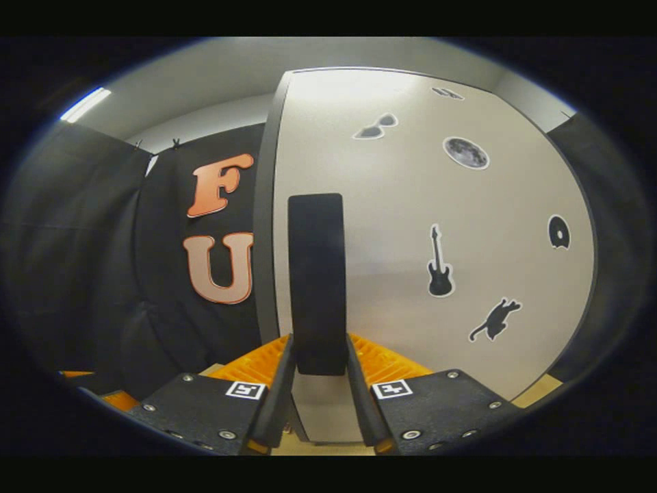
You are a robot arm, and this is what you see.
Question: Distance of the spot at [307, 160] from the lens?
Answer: 18.9cm

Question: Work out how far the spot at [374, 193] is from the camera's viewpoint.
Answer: 17.7cm

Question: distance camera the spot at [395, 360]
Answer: 9.4cm

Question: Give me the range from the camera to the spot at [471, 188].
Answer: 16.7cm

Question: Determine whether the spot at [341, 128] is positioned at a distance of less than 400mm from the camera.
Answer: yes

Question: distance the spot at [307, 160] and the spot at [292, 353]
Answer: 19.0cm

